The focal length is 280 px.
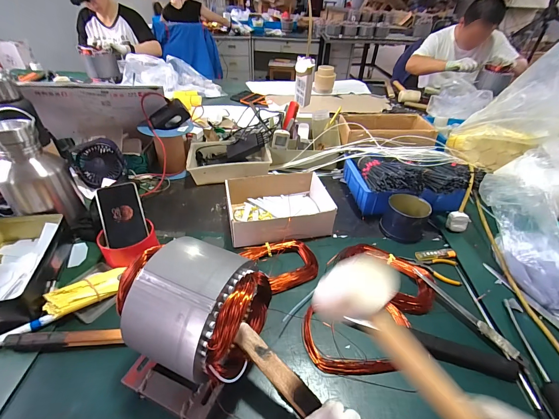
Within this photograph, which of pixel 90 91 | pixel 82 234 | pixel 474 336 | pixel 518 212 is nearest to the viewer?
pixel 474 336

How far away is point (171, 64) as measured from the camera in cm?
140.4

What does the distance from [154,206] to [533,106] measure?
38.46 inches

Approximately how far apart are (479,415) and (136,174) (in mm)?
871

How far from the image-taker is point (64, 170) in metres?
0.609

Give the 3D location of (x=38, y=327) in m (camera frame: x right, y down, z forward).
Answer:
(-0.393, 0.192, 0.451)

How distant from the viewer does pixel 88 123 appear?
31.83 inches

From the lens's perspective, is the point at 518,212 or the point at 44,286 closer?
the point at 44,286

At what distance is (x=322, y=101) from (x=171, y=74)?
0.794m

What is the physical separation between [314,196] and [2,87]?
0.745 metres

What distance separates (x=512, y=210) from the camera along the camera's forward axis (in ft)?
1.891

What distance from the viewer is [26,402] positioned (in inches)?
14.96

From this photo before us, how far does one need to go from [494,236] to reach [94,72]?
6.285 ft

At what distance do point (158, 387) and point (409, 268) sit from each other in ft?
1.611

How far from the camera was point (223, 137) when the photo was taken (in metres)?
0.934

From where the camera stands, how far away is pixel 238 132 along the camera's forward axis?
0.933 metres

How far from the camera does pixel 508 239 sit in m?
0.577

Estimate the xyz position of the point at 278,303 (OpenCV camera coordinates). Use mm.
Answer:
(-2, 174, 511)

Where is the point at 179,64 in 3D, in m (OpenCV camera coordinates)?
(-0.521, -0.759, 1.444)

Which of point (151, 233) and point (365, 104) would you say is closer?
point (151, 233)

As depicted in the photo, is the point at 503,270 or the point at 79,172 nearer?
the point at 503,270

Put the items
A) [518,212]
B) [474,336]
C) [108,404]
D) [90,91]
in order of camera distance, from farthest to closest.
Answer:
[90,91]
[518,212]
[474,336]
[108,404]

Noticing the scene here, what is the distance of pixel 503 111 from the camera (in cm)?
72.7
